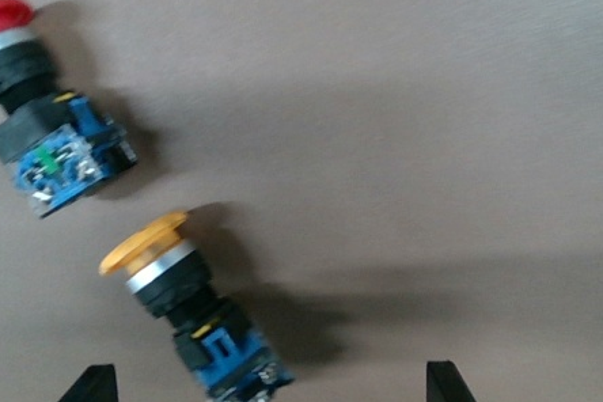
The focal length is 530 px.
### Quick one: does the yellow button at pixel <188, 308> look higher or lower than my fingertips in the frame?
In the frame, the yellow button at pixel <188, 308> appears higher than the fingertips.

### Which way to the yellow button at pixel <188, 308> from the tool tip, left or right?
Left, I think.

